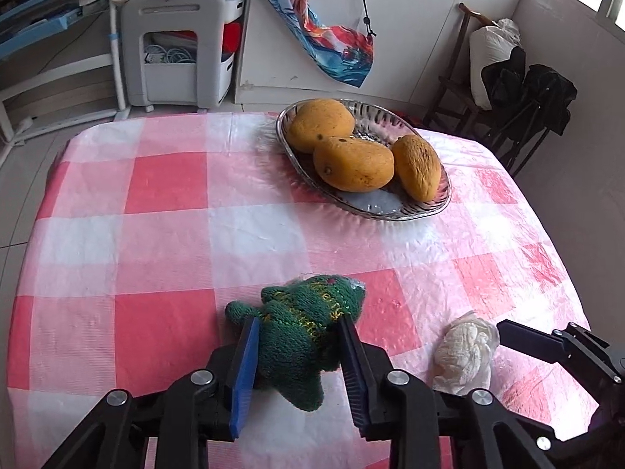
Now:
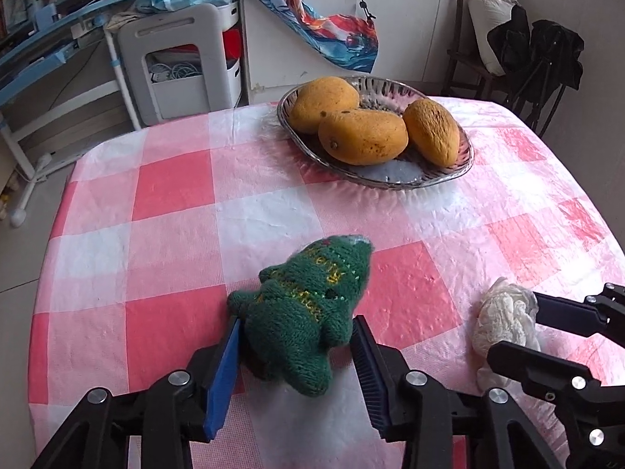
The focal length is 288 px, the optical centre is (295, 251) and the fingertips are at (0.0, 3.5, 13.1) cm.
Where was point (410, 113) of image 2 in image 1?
[399, 147]
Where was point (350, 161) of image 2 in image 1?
[339, 187]
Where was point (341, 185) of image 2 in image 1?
[327, 208]
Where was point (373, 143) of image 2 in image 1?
[363, 174]
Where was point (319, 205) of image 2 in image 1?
[305, 224]
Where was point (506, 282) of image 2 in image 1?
[475, 314]
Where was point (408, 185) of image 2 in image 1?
[388, 217]
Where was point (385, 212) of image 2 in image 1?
[364, 238]
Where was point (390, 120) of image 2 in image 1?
[381, 153]
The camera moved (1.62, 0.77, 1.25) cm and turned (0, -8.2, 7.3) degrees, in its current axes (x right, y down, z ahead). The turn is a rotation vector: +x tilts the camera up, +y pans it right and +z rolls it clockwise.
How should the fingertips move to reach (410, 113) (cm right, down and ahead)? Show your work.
In image 1: (399, 147)
Lens distortion: too large to triangulate
Depth by eye ≈ 19.0 cm
Right of the camera ≈ 8.8 cm
Down from the camera ≈ -10.5 cm
Offset = (right, down, depth) − fingertips = (8.8, -10.5, 19.0) − (0.0, 3.5, 13.1) = (8.8, -14.0, 5.9) cm
Between the fingers? no
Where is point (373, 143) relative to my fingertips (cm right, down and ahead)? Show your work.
In image 1: (363, 174)
Lens distortion: too large to triangulate
Depth by eye ≈ 16.2 cm
Right of the camera ≈ 4.7 cm
Down from the camera ≈ -6.6 cm
Offset = (right, down, depth) − fingertips = (4.7, -6.6, 16.2) − (0.0, 3.5, 13.1) = (4.7, -10.1, 3.1) cm
Between the fingers? no
